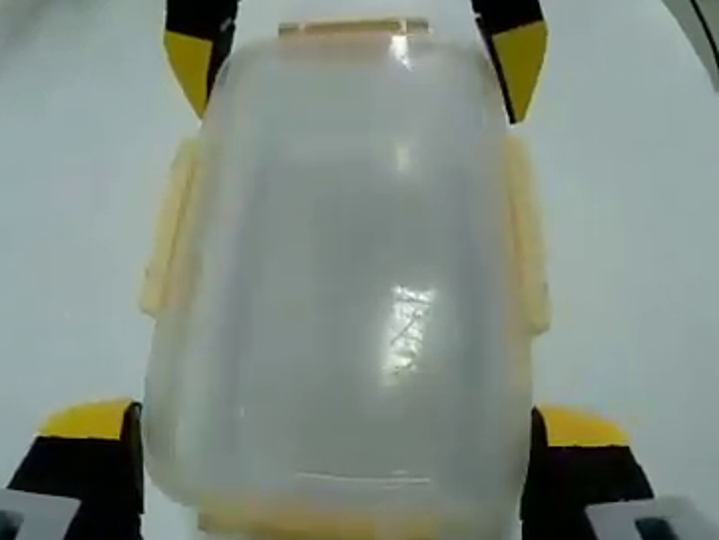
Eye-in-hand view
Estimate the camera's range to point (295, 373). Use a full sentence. The estimated depth of point (295, 373) from the camera is 12.7 centimeters.
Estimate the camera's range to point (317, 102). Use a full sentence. The estimated depth of point (317, 102) from the camera is 14.8 centimeters.
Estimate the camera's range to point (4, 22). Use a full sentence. The estimated depth of point (4, 22) from the camera is 33.7 centimeters.
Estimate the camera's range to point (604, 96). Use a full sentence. The estimated depth of point (604, 96) from the camera is 21.3 centimeters.
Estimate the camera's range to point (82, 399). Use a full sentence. The estimated depth of point (82, 399) from the camera is 18.0 centimeters.
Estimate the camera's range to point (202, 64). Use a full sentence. The estimated depth of point (202, 64) from the camera is 13.3 centimeters.
